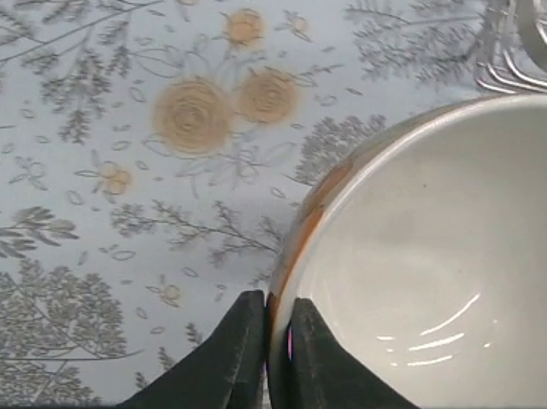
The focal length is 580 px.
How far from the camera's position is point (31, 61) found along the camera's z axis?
0.30m

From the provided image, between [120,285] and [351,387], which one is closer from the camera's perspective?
[351,387]

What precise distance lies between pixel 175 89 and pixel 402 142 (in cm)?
20.7

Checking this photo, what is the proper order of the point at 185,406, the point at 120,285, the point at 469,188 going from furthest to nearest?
the point at 120,285 > the point at 469,188 > the point at 185,406

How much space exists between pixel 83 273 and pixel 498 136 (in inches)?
8.83

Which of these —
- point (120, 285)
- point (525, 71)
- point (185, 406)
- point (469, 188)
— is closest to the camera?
point (185, 406)

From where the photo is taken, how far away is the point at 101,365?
301 mm

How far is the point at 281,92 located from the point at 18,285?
17.1cm

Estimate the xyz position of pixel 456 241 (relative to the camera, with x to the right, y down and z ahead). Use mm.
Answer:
(59, 12, 187)

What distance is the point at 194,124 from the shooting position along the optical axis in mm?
311

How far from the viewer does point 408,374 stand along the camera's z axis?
0.19 m

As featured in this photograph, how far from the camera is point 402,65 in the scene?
0.32 m

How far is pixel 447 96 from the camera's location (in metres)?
0.32

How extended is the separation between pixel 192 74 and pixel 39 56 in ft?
0.26

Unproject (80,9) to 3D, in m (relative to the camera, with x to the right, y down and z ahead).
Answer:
(-0.100, -0.101, 0.309)

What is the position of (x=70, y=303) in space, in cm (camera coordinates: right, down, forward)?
(-10.6, 5.2, 30.1)

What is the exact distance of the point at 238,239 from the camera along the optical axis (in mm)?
310

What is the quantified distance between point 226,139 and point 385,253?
14.8 centimetres

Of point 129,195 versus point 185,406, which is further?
point 129,195

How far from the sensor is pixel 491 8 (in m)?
0.33

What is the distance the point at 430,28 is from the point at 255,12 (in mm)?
97

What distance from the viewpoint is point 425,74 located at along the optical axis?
32.2cm

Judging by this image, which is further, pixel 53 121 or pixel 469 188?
pixel 53 121
